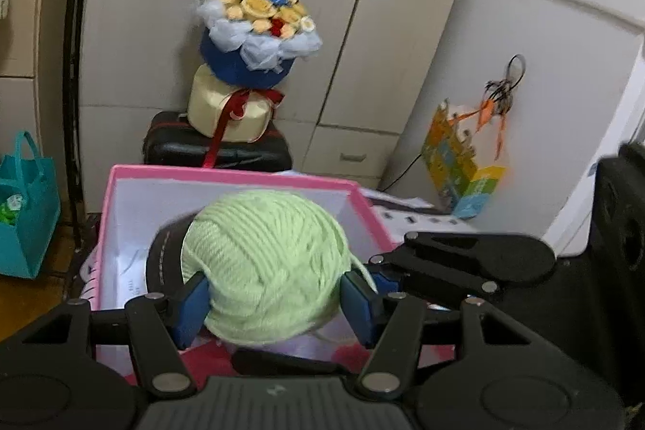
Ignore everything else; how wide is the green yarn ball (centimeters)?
approximately 6.5 cm

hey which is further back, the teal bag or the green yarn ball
the teal bag

